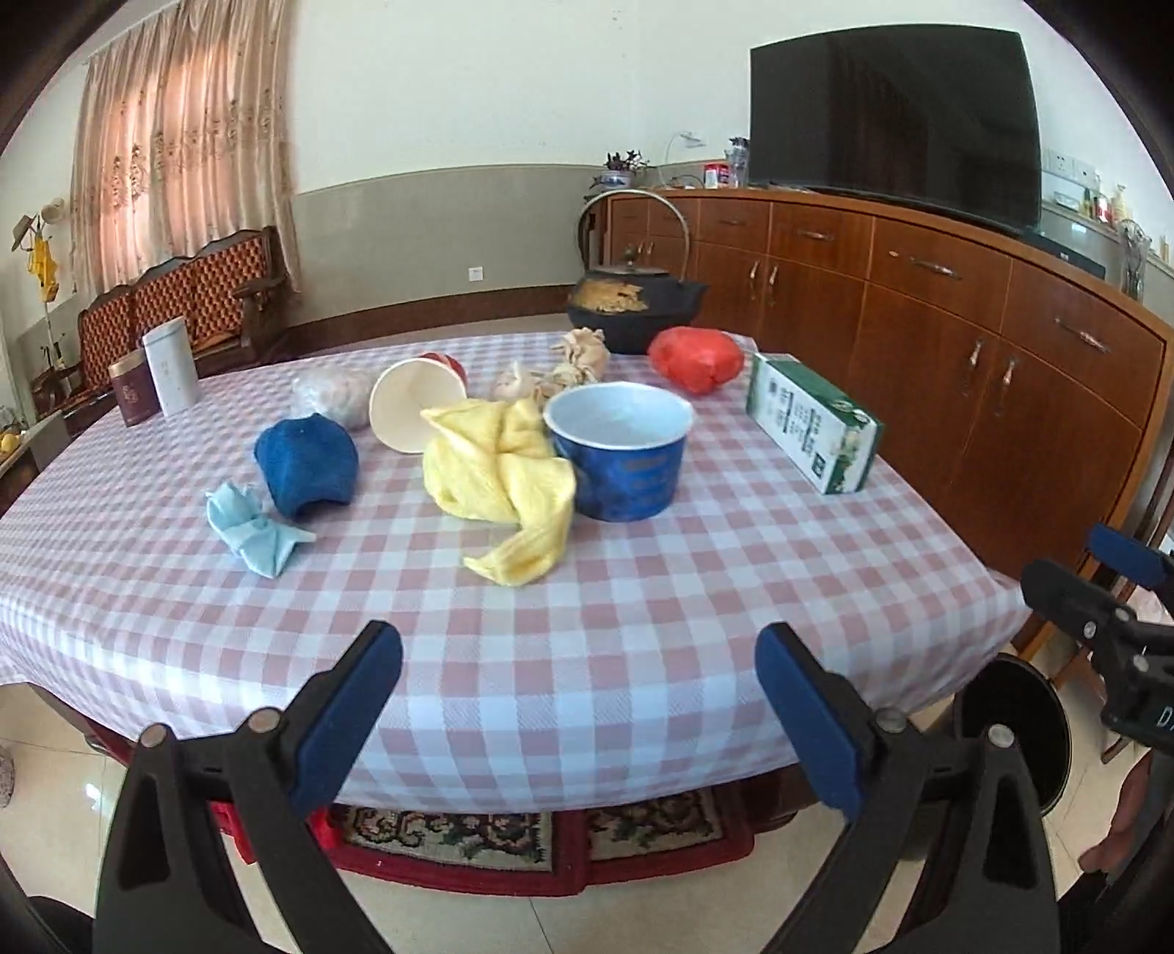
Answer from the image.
Question: Hey, how wide's the blue paper bowl?
(a) 32 mm
(b) 149 mm
(c) 70 mm
Answer: c

Question: Say the depth of the blue cloth at (305, 467).
(a) 417 mm
(b) 136 mm
(c) 238 mm
Answer: c

Question: Taking depth into account, what's the distance between the patterned rug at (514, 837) and the blue paper bowl at (621, 452)?
(a) 143 mm
(b) 203 mm
(c) 287 mm
(d) 405 mm
Answer: d

Question: What's the camera depth reading for the yellow cloth at (500, 478)?
(a) 209 mm
(b) 452 mm
Answer: a

Question: farther from camera: the red crumpled bag or the green carton?
(a) the green carton
(b) the red crumpled bag
Answer: b

Question: Which object, the light blue tissue or the patterned rug, has more distance to the camera?
(a) the light blue tissue
(b) the patterned rug
Answer: b

